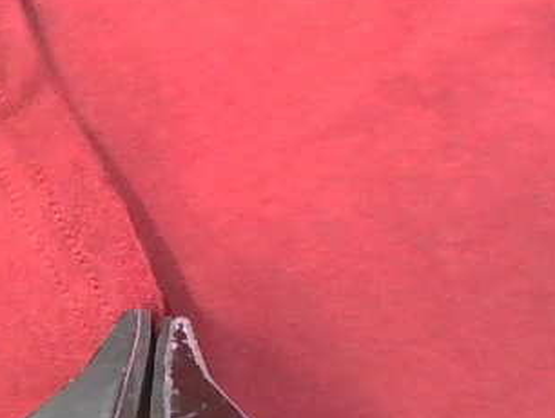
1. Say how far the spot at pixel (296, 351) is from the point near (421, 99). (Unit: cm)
6 centimeters
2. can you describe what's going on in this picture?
it's a close-up of red fabric filling the whole view, with a stitched, folded-looking edge on the left. the tips of a dark grey gripper are at the bottom, right up against that edge.
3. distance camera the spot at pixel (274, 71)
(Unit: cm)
16 centimeters
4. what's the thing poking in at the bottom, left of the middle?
dark grey gripper tips
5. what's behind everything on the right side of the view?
it's just a plain stretch of red fabric.
